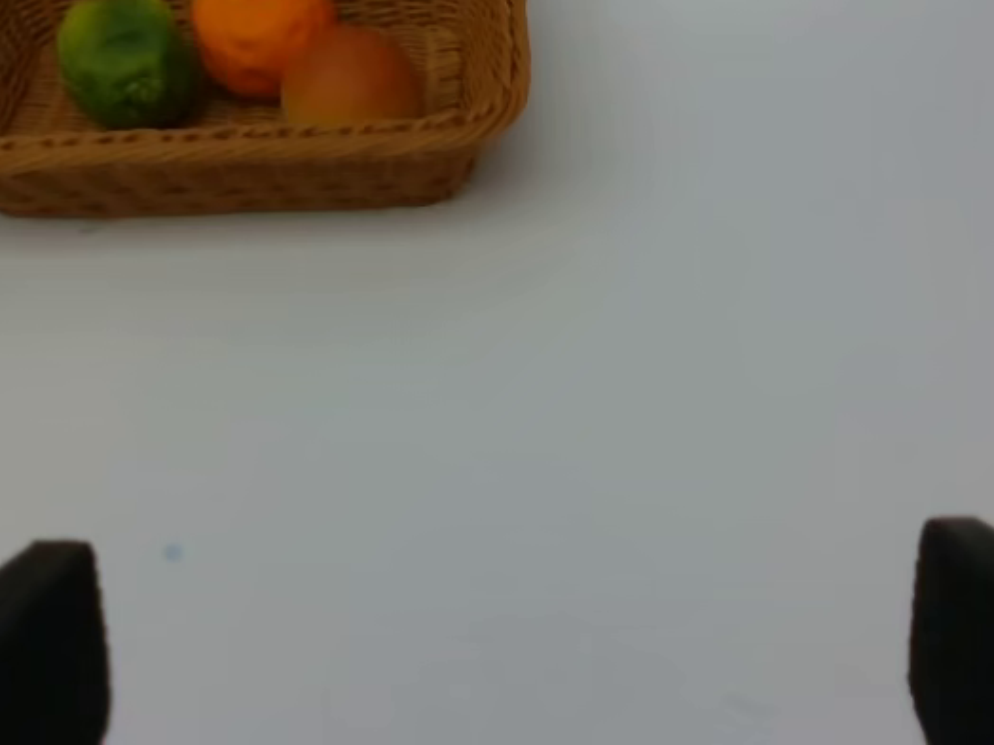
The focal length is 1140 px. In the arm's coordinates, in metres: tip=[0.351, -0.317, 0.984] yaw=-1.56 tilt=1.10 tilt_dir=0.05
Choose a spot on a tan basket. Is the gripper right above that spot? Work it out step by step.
Tan basket: pixel (207, 175)
Going straight down, the gripper lands: below the image
Offset right in the image: about -0.137 m
Offset up in the image: about 0.319 m
Image right, in the arm's axes = (cos(yaw), sin(yaw)) = (cos(-1.56), sin(-1.56)) = (0.011, -1.000)
Image up, in the arm's axes = (-sin(yaw), cos(yaw)) = (1.000, 0.011)
Move = offset right * image right + offset up * image up = -0.137 * (0.011, -1.000) + 0.319 * (1.000, 0.011) = (0.317, 0.141) m
Target = tip + move = (0.351, -0.317) + (0.317, 0.141) = (0.668, -0.176) m
Distance to move = sqrt(0.317^2 + 0.141^2) = 0.347 m
Lined up (within 0.02 m)? 0.347 >= 0.02, so no
